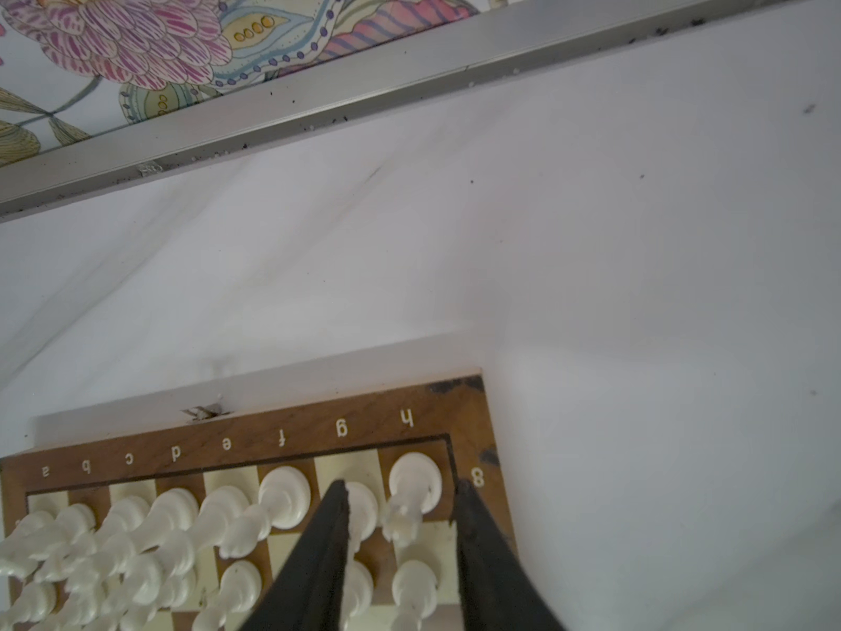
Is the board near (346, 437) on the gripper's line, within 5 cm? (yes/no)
Yes
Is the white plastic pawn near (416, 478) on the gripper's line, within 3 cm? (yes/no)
Yes
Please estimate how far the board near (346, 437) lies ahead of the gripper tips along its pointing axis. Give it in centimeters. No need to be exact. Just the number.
3
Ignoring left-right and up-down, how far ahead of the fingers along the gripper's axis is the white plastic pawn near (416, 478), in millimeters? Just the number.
16
